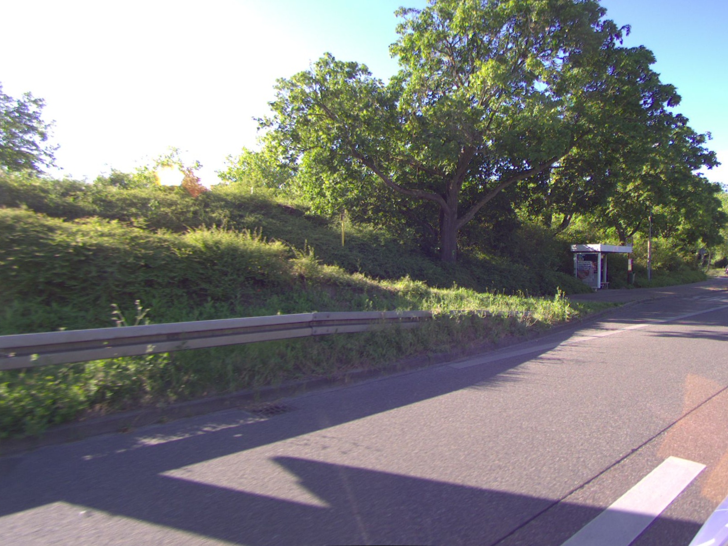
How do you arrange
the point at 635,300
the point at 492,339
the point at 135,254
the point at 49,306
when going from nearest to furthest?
the point at 49,306 < the point at 135,254 < the point at 492,339 < the point at 635,300

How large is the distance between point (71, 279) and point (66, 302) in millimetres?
332

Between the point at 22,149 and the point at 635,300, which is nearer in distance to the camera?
the point at 635,300

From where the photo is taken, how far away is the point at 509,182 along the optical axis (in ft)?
61.5

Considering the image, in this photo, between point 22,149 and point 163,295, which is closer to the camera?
point 163,295

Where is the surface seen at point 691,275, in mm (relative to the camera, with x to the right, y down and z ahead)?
(25845, 173, 34547)

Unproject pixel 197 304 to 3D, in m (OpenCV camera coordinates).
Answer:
(-2.65, 0.48, 7.35)

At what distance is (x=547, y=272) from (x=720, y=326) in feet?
31.9

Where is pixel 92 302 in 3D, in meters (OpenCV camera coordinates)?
(-3.83, 0.40, 6.55)

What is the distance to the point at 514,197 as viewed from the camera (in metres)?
18.8

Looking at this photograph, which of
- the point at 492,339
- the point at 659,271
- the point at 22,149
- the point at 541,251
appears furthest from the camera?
the point at 659,271

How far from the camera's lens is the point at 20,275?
614cm

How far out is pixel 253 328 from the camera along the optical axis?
585 cm

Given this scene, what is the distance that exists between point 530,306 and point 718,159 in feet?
86.4

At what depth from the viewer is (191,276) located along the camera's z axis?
7.28 m

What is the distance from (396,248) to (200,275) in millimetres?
8295

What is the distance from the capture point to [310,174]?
18.0 meters

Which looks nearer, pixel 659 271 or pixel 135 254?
pixel 135 254

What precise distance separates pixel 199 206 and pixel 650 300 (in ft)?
62.0

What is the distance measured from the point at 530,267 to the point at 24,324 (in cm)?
1815

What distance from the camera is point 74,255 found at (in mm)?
6385

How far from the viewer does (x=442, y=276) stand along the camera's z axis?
15.1 metres

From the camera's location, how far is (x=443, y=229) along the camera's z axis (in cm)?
1674
